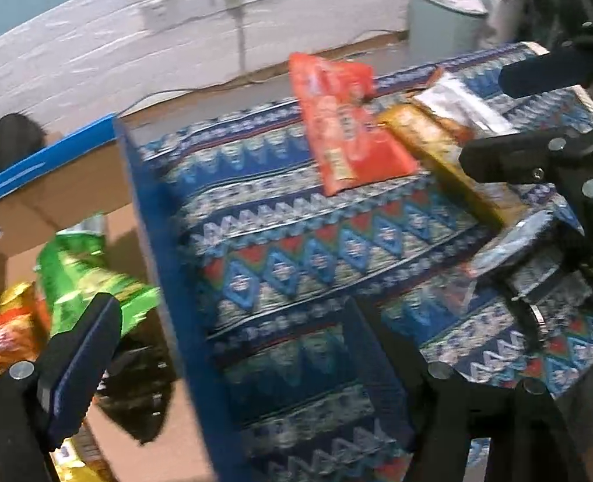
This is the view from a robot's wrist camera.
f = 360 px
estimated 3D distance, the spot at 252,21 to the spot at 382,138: 67 centimetres
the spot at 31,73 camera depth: 62 centimetres
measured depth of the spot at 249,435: 24 centimetres
